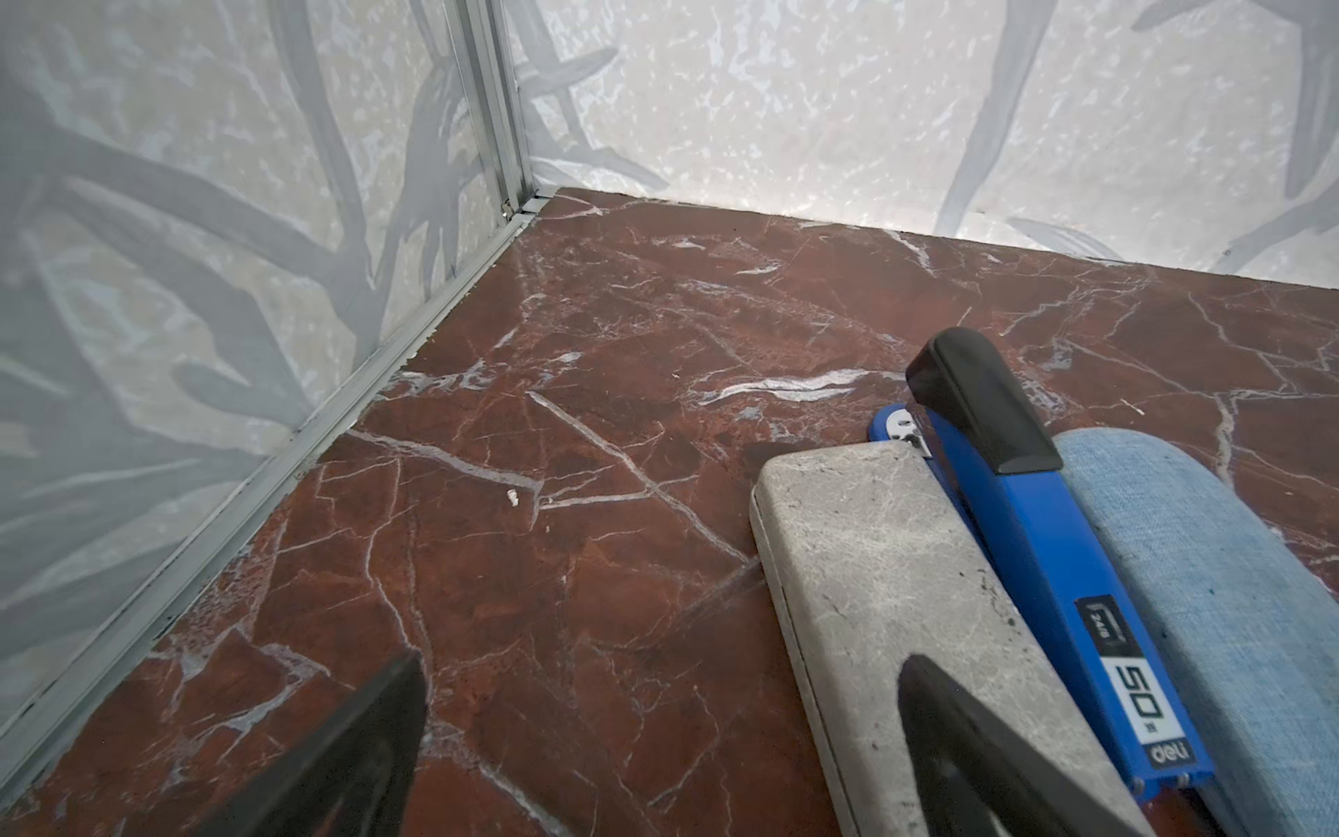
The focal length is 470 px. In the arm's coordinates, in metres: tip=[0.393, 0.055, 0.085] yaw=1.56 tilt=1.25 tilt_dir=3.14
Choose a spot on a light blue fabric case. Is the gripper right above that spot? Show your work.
Light blue fabric case: pixel (1194, 542)
Spot straight below the gripper: (663, 772)
Offset right in the image ≈ 0.181 m
Offset up in the image ≈ 0.053 m
Image right, in the arm's axes = (cos(yaw), sin(yaw)) = (cos(1.56), sin(1.56)) = (0.011, 1.000)
Image up, in the arm's axes = (-sin(yaw), cos(yaw)) = (-1.000, 0.011)
Move = offset right × image right + offset up × image up = 0.181 × (0.011, 1.000) + 0.053 × (-1.000, 0.011) = (-0.051, 0.182) m
New position = tip + move = (0.393, 0.055) + (-0.051, 0.182) = (0.342, 0.237) m
Distance to move = √((-0.051)² + 0.182²) = 0.189 m
Lined up (within 0.02 m)? 0.189 ≥ 0.02, so no
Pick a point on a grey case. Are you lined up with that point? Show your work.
Grey case: pixel (890, 580)
Spot straight below the gripper: (663, 772)
Offset right in the image ≈ 0.074 m
Offset up in the image ≈ 0.042 m
Image right, in the arm's axes = (cos(yaw), sin(yaw)) = (cos(1.56), sin(1.56)) = (0.011, 1.000)
Image up, in the arm's axes = (-sin(yaw), cos(yaw)) = (-1.000, 0.011)
Move = offset right × image right + offset up × image up = 0.074 × (0.011, 1.000) + 0.042 × (-1.000, 0.011) = (-0.041, 0.074) m
New position = tip + move = (0.393, 0.055) + (-0.041, 0.074) = (0.352, 0.129) m
Distance to move = √((-0.041)² + 0.074²) = 0.085 m
Lined up (within 0.02 m)? 0.085 ≥ 0.02, so no
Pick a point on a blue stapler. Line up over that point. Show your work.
Blue stapler: pixel (1044, 542)
Spot straight below the gripper: (663, 772)
Offset right in the image ≈ 0.122 m
Offset up in the image ≈ 0.048 m
Image right, in the arm's axes = (cos(yaw), sin(yaw)) = (cos(1.56), sin(1.56)) = (0.011, 1.000)
Image up, in the arm's axes = (-sin(yaw), cos(yaw)) = (-1.000, 0.011)
Move = offset right × image right + offset up × image up = 0.122 × (0.011, 1.000) + 0.048 × (-1.000, 0.011) = (-0.047, 0.123) m
New position = tip + move = (0.393, 0.055) + (-0.047, 0.123) = (0.346, 0.178) m
Distance to move = √((-0.047)² + 0.123²) = 0.132 m
Lined up to begin with (within 0.02 m)? 0.132 ≥ 0.02, so no
